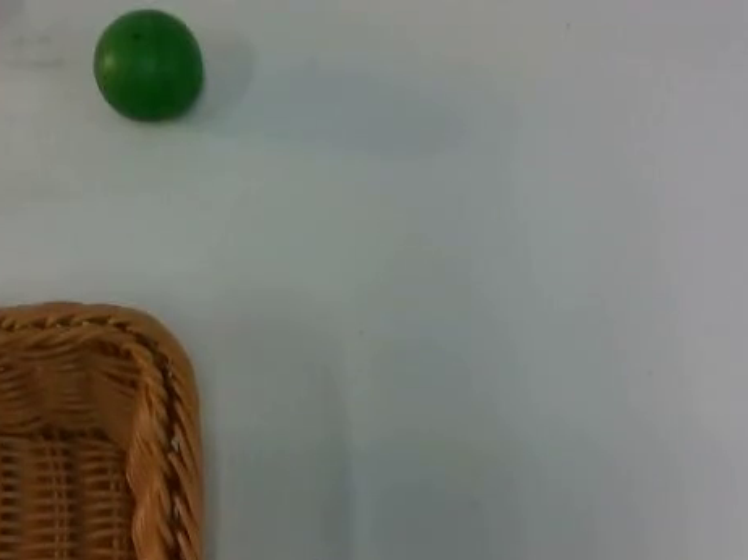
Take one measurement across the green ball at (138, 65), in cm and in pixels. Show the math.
Actual size ≈ 4.4 cm
Opposite edges: (94, 65), (201, 65)
Size in the image = 201 - 94 = 107 px
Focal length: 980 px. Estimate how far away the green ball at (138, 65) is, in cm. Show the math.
Depth = focal length * actual size / size in the image = 980 * 4.4 / 107 = 40.3 cm
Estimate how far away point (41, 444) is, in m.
0.38
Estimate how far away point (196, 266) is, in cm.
40.9
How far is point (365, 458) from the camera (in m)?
0.38
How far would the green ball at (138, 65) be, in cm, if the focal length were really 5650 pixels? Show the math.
Depth = focal length * actual size / size in the image = 5650 * 4.4 / 107 = 232.3 cm
